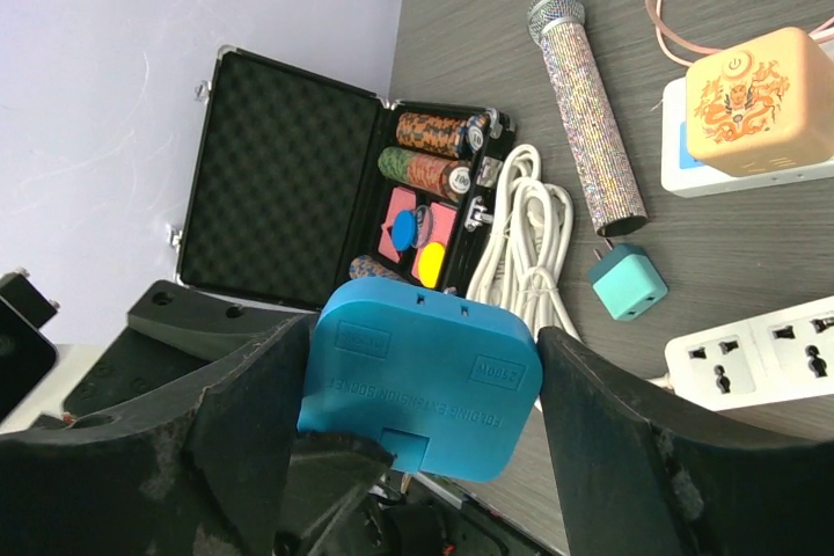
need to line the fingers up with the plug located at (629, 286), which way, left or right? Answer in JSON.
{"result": "right"}
